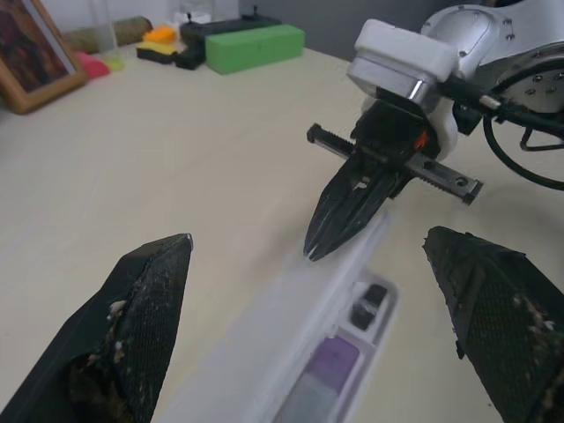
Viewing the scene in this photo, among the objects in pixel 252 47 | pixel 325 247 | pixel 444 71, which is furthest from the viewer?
pixel 252 47

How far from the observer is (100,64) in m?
0.539

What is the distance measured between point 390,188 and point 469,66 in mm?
88

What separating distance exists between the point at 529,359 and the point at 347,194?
0.148 meters

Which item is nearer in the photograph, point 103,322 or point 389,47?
point 103,322

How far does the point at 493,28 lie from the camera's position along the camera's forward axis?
0.695ft

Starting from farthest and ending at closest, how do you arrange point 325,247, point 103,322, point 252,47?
1. point 252,47
2. point 325,247
3. point 103,322

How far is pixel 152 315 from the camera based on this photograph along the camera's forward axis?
7.2 centimetres

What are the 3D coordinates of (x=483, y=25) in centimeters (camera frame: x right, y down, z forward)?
(12.5, -11.7, 21.2)

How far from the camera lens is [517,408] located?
0.213 feet

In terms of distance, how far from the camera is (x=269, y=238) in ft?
1.035

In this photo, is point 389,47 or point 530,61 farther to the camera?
point 530,61

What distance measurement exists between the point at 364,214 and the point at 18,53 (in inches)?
19.51

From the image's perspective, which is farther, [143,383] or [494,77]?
[494,77]

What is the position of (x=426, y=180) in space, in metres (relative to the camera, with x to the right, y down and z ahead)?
(0.083, -0.019, 0.200)

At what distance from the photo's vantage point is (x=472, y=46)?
210 millimetres

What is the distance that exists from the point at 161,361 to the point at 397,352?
8.57 inches

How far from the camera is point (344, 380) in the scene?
0.232 m

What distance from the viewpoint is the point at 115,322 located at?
0.060 m

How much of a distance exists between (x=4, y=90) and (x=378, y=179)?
1.541 feet

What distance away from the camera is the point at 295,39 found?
0.657 meters

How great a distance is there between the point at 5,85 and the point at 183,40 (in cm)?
33.7

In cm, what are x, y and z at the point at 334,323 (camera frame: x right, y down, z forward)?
(3.9, 8.4, 26.2)
